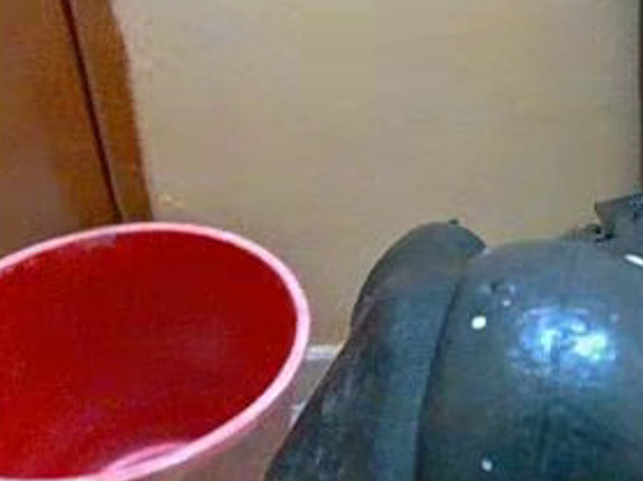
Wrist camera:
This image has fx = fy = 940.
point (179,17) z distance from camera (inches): 30
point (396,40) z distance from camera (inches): 30
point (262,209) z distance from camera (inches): 35
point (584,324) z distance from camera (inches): 2
